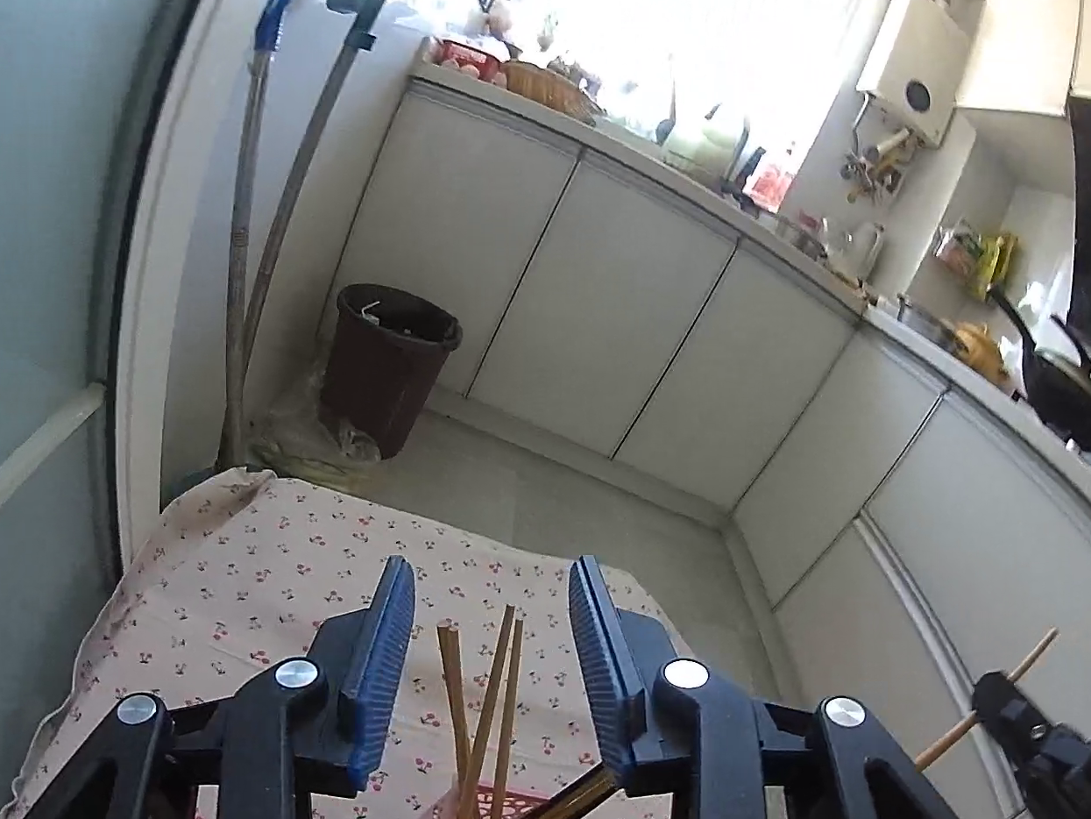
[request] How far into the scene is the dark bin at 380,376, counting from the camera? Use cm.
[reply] roughly 97.7 cm
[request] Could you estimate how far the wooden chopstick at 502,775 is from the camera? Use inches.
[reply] roughly 10.8 in
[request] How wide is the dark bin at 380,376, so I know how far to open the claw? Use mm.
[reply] roughly 209 mm
